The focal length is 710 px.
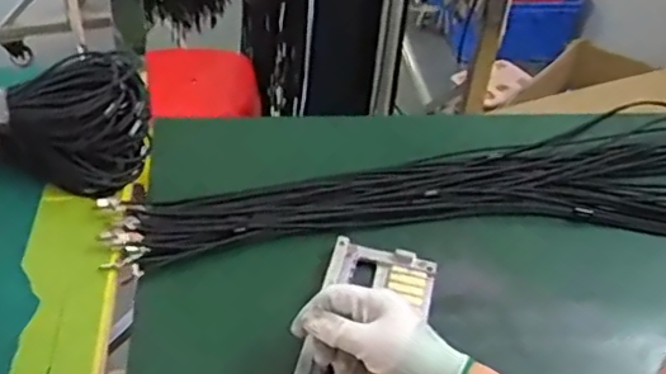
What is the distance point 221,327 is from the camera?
61.5 centimetres

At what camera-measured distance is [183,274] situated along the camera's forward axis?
0.65 meters

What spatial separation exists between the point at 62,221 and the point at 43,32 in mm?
1578

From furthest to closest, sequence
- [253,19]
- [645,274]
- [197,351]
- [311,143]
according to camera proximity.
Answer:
[253,19] > [311,143] > [645,274] > [197,351]

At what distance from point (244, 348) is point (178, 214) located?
169 millimetres

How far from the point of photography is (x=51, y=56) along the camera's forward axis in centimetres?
211.2

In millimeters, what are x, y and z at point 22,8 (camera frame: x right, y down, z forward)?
(-968, -556, 2154)

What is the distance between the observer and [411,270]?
68.4 centimetres

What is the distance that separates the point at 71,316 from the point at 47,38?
169.4 cm

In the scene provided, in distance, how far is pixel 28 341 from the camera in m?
0.57

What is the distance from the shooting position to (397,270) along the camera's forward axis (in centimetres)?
68.5

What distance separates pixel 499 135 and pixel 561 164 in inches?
3.05

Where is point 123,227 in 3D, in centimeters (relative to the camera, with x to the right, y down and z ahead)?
(-20.2, 3.9, 67.3)

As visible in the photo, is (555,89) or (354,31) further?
(555,89)

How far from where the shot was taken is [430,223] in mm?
746

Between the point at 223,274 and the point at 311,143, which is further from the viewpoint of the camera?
the point at 311,143

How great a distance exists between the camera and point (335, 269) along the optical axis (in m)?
0.68

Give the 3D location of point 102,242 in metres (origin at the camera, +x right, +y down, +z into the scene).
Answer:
(-0.218, 0.053, 0.656)

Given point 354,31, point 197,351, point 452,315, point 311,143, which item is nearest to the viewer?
point 197,351

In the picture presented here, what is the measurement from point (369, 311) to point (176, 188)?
14.78 inches

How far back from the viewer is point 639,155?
85.4 cm

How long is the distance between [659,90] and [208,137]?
1358 millimetres
